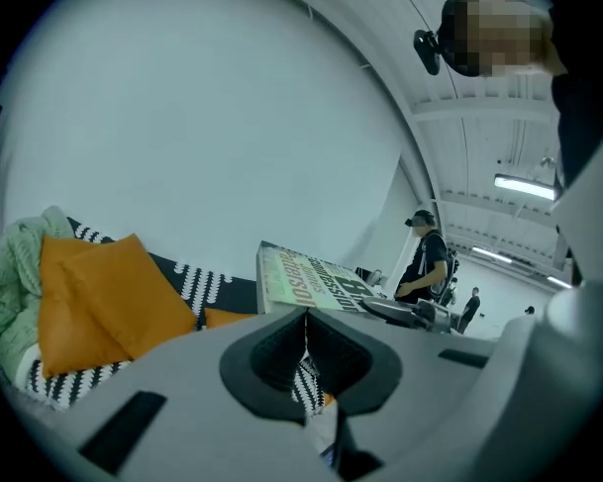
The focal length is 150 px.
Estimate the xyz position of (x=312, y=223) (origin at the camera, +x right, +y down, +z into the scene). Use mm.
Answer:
(73, -121, 1001)

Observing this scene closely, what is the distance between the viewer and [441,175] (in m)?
1.656

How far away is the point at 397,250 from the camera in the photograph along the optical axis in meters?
2.016

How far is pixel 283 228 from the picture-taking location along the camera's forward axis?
900mm

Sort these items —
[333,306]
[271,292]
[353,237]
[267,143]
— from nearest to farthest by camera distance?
[271,292], [333,306], [267,143], [353,237]

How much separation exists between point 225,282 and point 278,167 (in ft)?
2.322

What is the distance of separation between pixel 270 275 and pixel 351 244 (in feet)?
3.942

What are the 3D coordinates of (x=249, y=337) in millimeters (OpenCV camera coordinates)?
(-28, 51, 69)

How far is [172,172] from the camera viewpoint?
0.527 meters

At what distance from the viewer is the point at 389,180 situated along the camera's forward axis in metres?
1.347

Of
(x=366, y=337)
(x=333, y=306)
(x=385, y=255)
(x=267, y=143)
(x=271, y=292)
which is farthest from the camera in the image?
(x=385, y=255)

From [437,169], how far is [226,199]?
2683 millimetres

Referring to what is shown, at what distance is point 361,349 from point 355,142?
4.238 feet

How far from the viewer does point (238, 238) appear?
77.8 cm

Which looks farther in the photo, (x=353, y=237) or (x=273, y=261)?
(x=353, y=237)

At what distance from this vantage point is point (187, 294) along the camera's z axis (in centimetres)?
64.2

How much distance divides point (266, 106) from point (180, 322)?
113.8cm

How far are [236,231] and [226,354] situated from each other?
0.782 meters

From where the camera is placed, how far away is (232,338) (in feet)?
0.217

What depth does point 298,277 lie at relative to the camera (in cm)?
21.6

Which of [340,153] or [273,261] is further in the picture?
[340,153]

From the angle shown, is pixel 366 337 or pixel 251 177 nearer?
pixel 366 337

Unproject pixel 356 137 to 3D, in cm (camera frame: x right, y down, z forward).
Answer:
(42.6, -80.9, 97.1)
